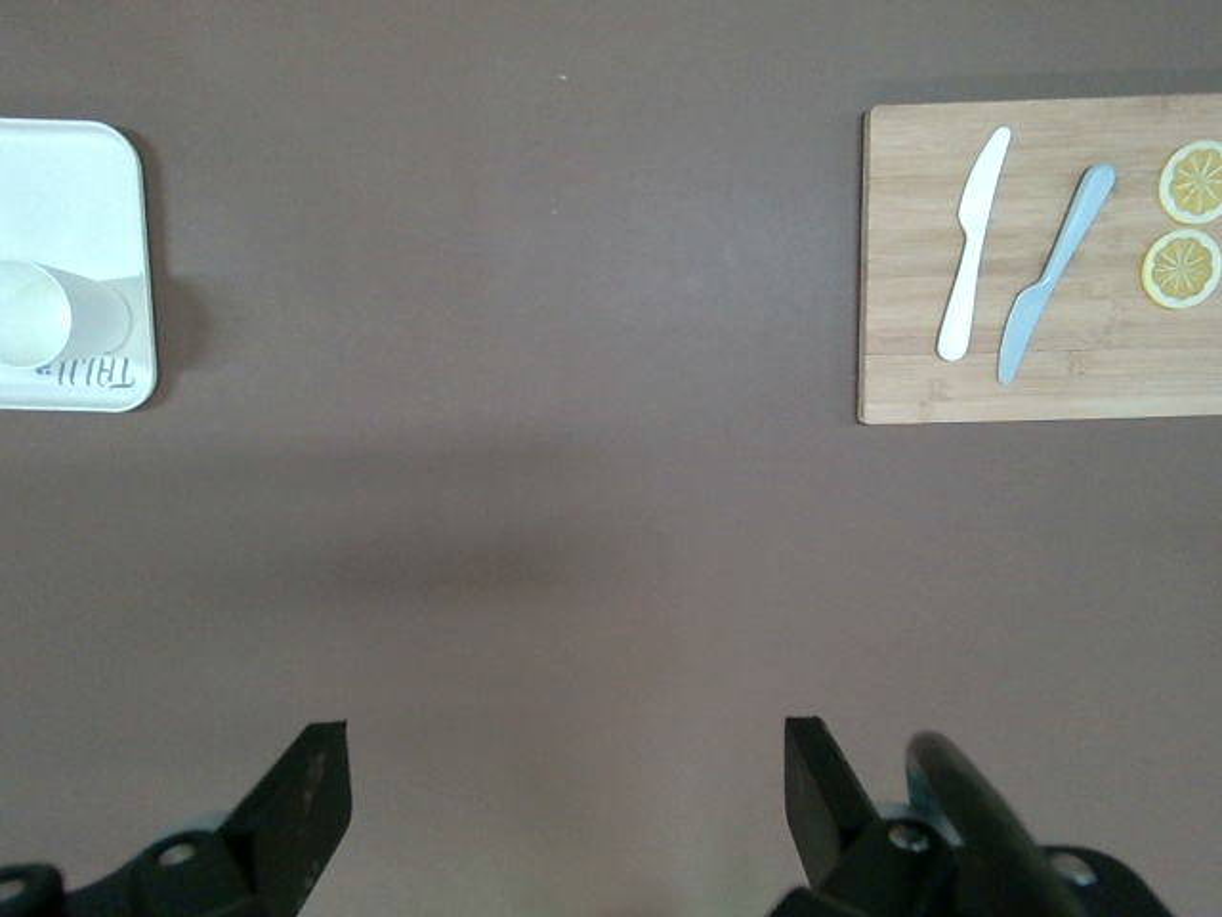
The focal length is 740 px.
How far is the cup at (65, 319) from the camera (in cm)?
56.8
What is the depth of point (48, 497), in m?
0.613
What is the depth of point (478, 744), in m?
0.647
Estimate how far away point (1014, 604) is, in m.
0.622
